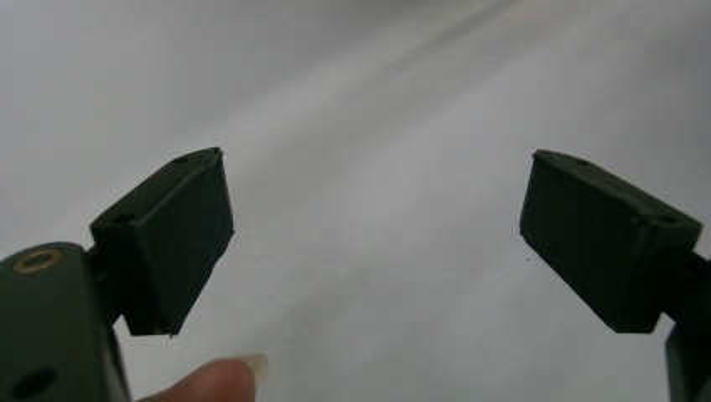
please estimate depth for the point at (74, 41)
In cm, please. Approx. 23.1 centimeters
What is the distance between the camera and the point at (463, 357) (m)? Approx. 0.140 meters
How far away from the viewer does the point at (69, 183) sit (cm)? Approx. 18.4 centimeters
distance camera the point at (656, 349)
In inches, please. Approx. 5.4 inches
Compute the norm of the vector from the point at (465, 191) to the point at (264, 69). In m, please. Approx. 0.134 meters
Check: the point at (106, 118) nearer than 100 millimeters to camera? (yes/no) No
